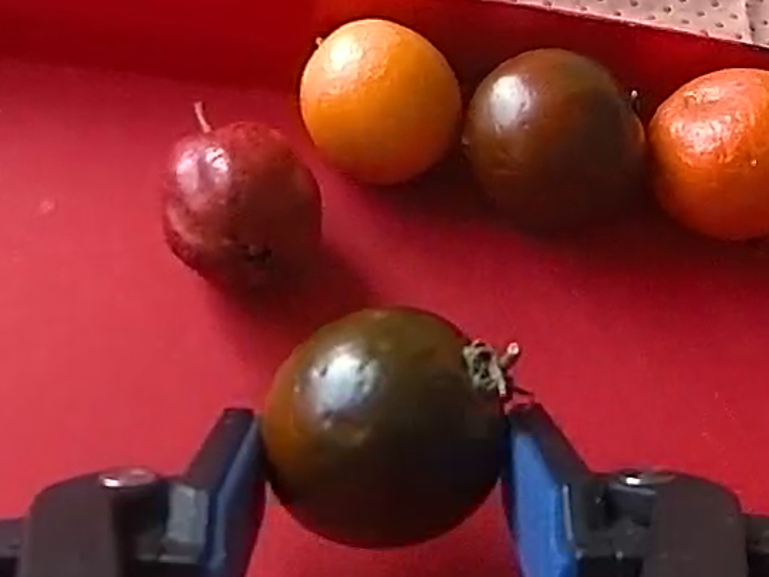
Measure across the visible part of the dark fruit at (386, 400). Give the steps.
True span ≈ 3.2 cm
Edge pixels: (372, 545), (395, 309)
Apparent span = √((395 − 372)² + (545 − 309)²) = 237 px
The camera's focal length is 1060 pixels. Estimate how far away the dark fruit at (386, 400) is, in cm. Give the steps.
Depth = focal length × true span ÷ apparent span = 1060 × 3.2 ÷ 237 = 14.3 cm
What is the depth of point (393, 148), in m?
0.223
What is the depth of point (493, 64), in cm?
24.4
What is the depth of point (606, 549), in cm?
10.0
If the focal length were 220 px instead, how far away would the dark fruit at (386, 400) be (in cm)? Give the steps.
Depth = focal length × true span ÷ apparent span = 220 × 3.2 ÷ 237 = 3.0 cm
